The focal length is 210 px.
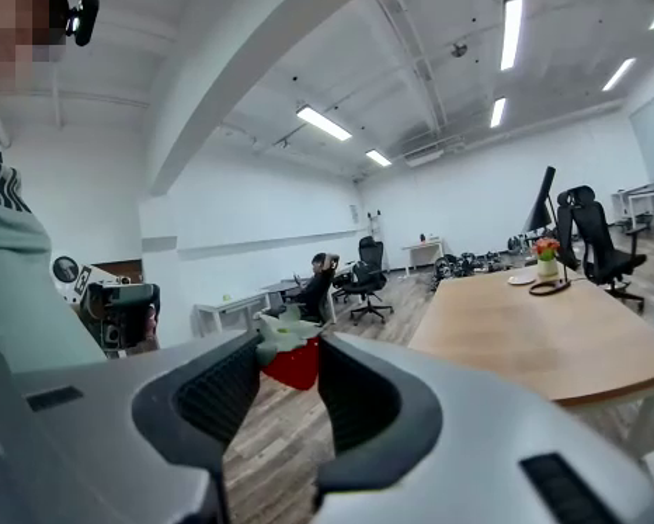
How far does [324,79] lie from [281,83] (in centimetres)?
63.0

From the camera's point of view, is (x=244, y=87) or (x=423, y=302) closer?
(x=244, y=87)

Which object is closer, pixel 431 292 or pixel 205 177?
pixel 205 177

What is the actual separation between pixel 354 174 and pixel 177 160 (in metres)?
5.27

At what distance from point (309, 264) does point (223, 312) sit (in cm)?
220.1

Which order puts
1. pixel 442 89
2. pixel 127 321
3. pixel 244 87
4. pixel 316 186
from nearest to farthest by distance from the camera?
pixel 127 321, pixel 244 87, pixel 442 89, pixel 316 186

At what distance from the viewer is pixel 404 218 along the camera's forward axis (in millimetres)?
5999

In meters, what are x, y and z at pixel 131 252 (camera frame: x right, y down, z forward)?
(-2.131, -0.041, 1.749)

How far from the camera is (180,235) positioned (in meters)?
2.24

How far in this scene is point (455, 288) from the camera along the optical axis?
4.106ft

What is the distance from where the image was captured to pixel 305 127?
328.6cm

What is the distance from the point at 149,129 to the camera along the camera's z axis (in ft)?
5.09

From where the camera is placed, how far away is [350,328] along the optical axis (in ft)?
9.73

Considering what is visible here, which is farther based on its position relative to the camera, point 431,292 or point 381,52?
point 431,292

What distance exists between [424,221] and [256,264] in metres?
4.71

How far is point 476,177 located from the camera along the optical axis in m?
4.76

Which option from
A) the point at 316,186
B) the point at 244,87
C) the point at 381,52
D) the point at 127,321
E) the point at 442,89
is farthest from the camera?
the point at 316,186

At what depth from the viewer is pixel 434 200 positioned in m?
5.46

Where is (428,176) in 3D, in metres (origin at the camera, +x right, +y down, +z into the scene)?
(2.889, -2.283, 5.433)

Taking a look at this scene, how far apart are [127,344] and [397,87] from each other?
4.24 metres

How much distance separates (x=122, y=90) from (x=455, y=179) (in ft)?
22.48

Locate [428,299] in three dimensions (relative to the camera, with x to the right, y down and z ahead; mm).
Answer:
(1617, 620, 3316)

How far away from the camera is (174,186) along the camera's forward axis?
7.129ft
